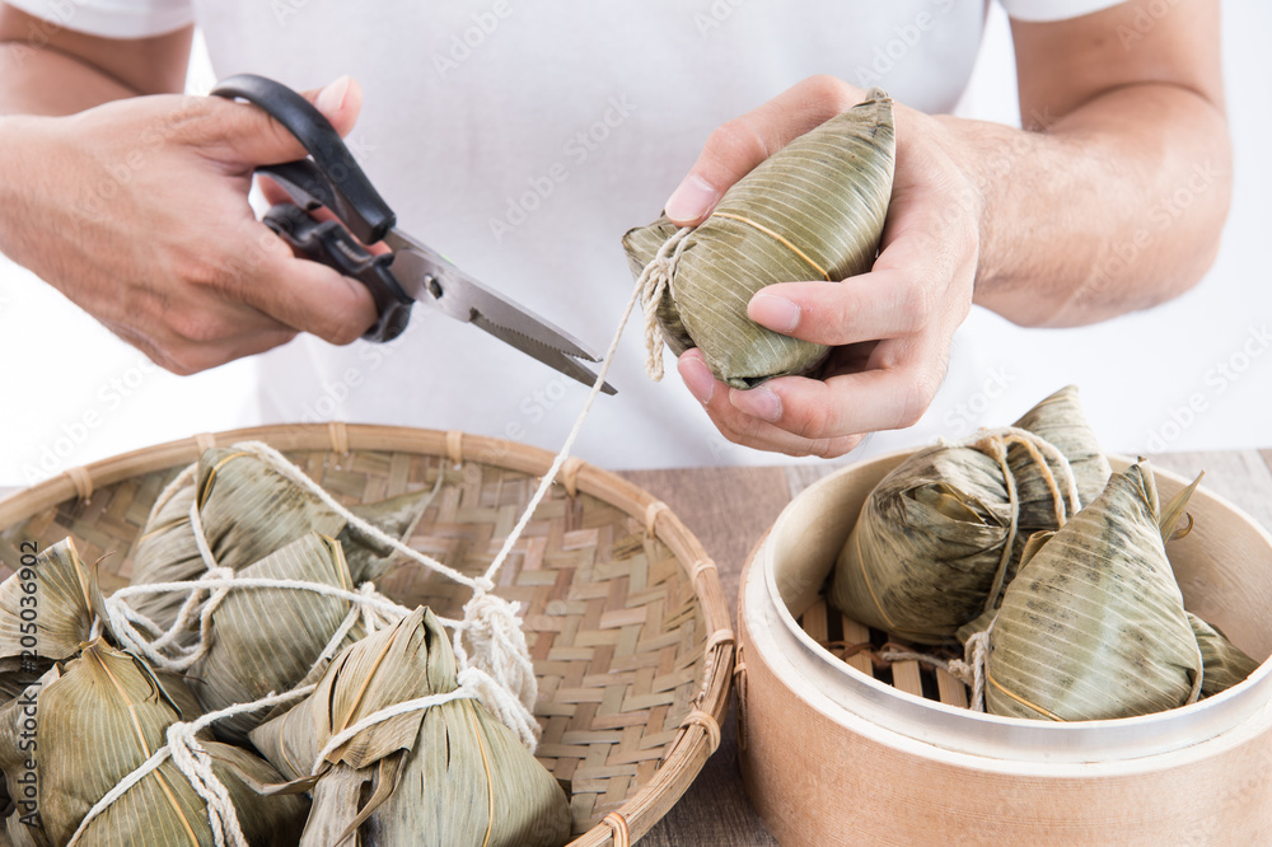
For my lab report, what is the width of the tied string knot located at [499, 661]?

The tied string knot located at [499, 661]: about 0.026 m.

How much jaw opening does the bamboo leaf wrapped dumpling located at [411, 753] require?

roughly 0.068 m

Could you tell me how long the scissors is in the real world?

Roughly 0.205 m at its longest.

